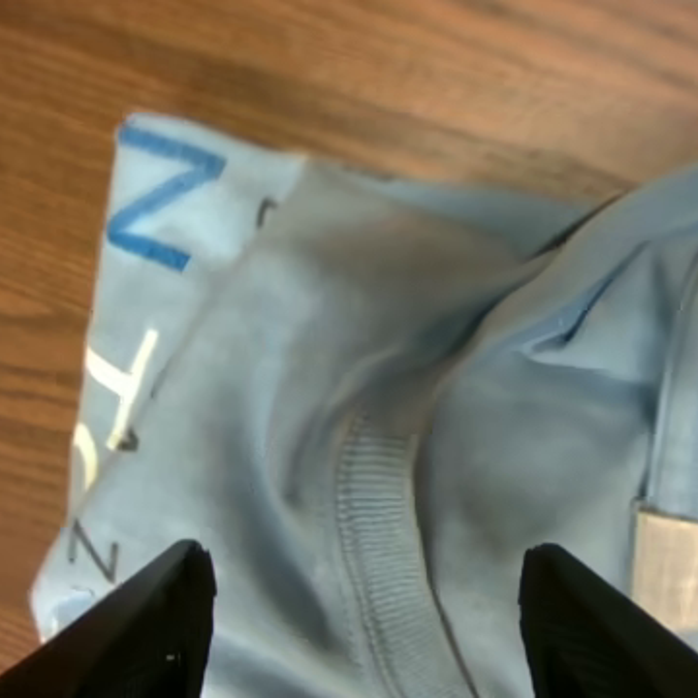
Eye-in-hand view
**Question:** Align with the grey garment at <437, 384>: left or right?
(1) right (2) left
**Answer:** 1

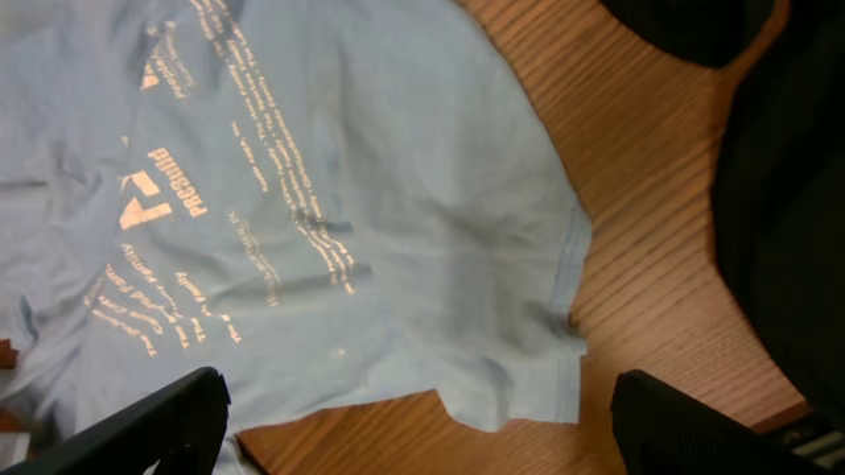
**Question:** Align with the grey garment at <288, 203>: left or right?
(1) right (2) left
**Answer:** 2

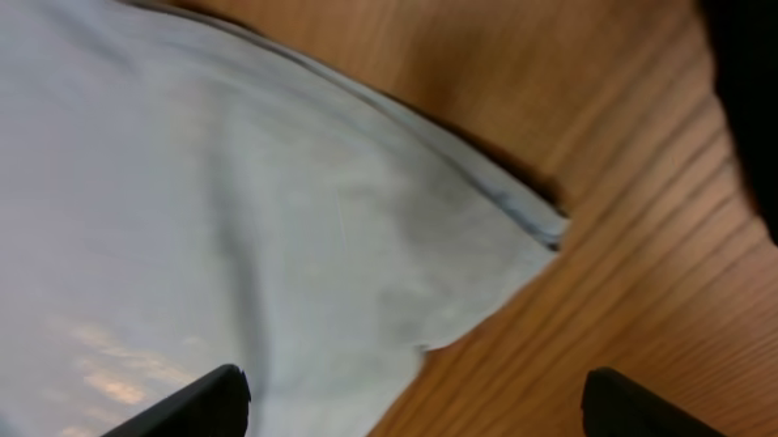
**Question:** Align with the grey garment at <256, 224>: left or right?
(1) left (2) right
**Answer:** 1

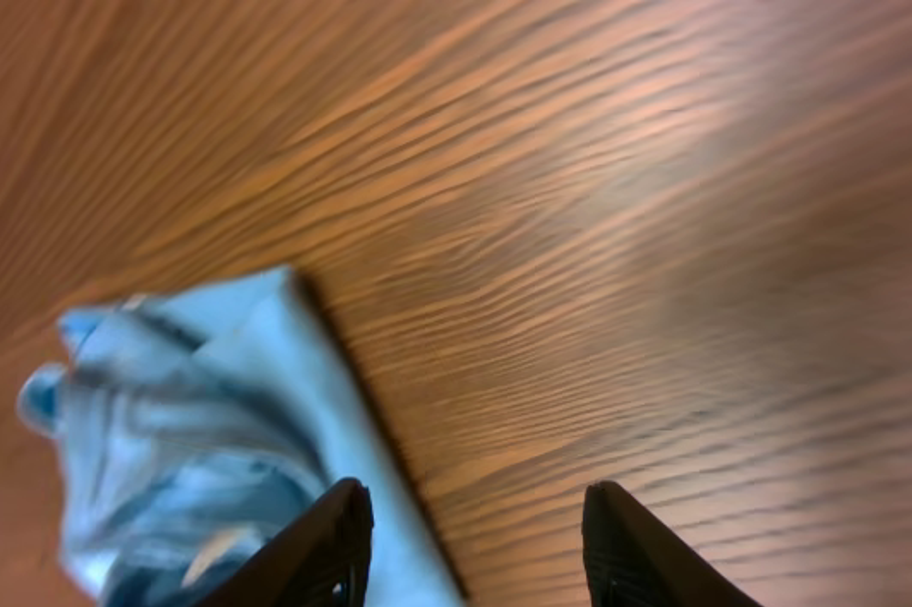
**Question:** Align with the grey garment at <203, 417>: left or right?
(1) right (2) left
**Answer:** 2

